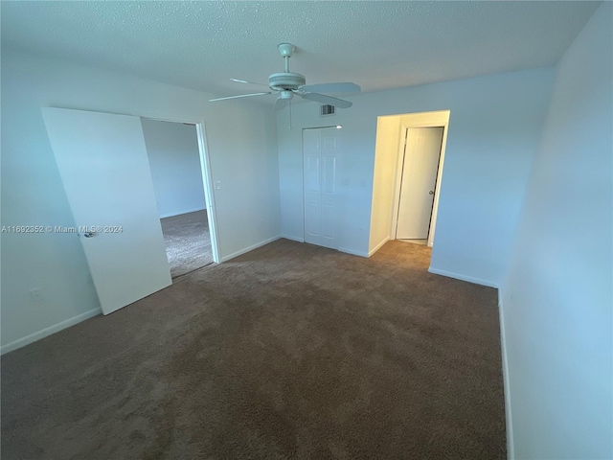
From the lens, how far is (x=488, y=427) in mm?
1499

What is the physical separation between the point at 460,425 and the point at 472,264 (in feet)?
7.17

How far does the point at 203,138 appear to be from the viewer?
3311mm

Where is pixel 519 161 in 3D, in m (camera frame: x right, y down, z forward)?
(2.33, -0.75, 2.63)

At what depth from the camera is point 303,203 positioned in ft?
14.8

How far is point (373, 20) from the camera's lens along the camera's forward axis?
1.52 m

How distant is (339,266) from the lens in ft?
12.1

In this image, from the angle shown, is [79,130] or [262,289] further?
[262,289]

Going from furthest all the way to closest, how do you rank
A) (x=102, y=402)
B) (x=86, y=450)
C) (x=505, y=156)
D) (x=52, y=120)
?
(x=505, y=156), (x=52, y=120), (x=102, y=402), (x=86, y=450)

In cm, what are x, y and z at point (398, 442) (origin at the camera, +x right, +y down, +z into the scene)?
(55, 126, 143)

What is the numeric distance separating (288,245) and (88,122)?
3.15 metres

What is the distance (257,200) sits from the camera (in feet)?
14.1

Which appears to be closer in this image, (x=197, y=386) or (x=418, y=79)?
(x=197, y=386)

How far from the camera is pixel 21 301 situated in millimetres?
2146

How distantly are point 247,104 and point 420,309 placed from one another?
378 cm

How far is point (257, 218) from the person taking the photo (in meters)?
4.38

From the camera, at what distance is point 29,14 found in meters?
1.46

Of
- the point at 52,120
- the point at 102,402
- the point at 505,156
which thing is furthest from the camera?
the point at 505,156

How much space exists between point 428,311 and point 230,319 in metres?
2.11

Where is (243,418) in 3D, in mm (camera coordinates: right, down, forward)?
(-409, 1227, 1570)

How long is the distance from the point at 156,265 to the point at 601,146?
12.5ft

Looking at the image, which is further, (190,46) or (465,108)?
(465,108)

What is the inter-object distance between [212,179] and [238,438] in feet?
9.89
